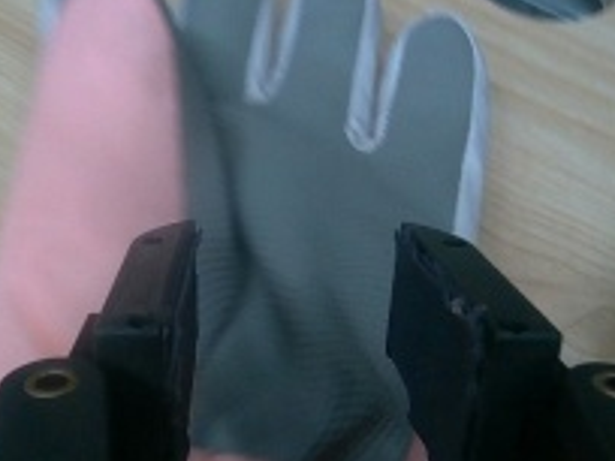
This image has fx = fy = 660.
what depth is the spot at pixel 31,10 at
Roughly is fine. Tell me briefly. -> Approximately 20 cm.
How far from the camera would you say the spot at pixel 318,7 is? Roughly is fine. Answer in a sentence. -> The spot at pixel 318,7 sits about 16 cm away.
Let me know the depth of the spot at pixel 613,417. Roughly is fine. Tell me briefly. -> Maybe 7 cm.
